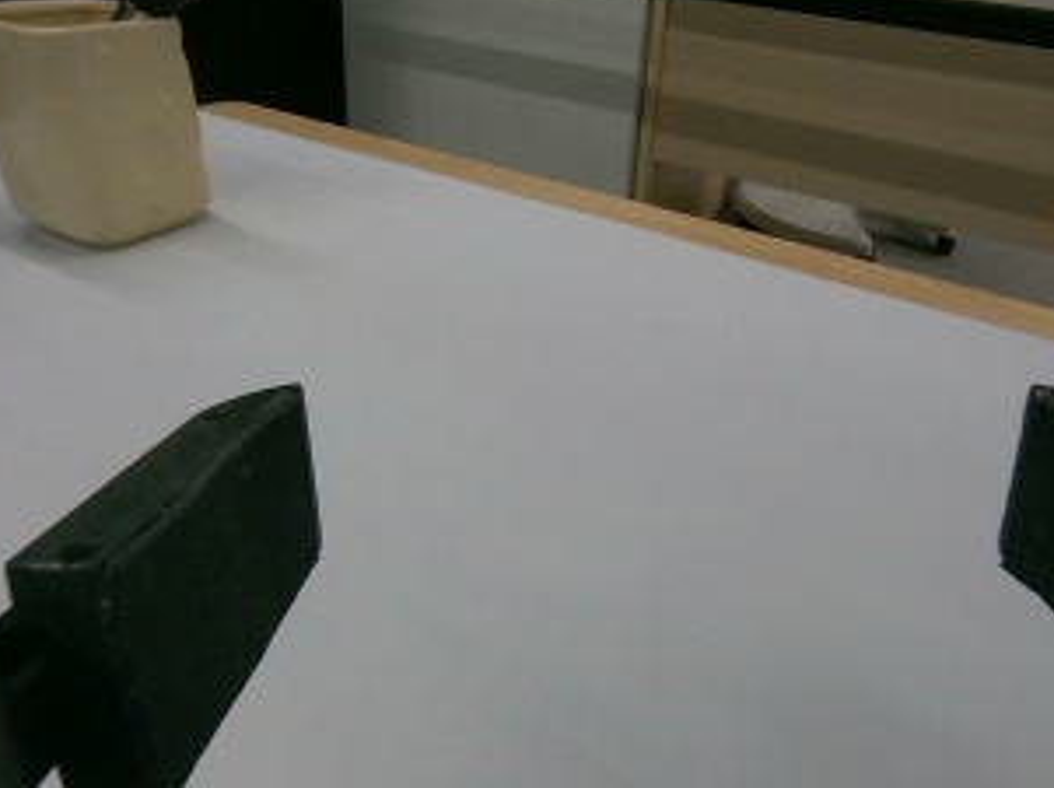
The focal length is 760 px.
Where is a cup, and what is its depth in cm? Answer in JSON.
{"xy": [85, 113], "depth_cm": 36.7}
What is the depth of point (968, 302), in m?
0.480
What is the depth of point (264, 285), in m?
0.386
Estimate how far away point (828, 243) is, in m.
1.945
